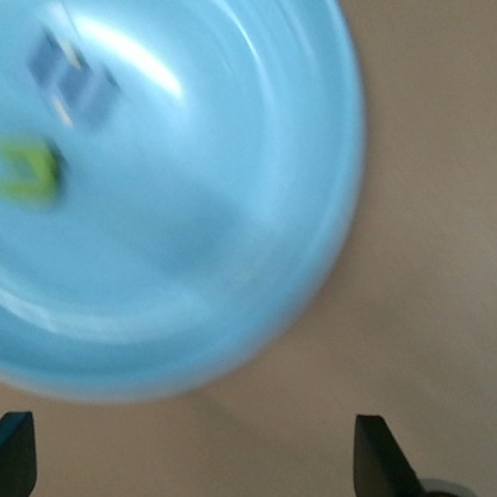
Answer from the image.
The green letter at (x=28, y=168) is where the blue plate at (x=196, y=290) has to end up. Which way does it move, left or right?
left
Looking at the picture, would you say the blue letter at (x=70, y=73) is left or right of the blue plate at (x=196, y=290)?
left
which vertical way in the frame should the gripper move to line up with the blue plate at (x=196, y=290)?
up
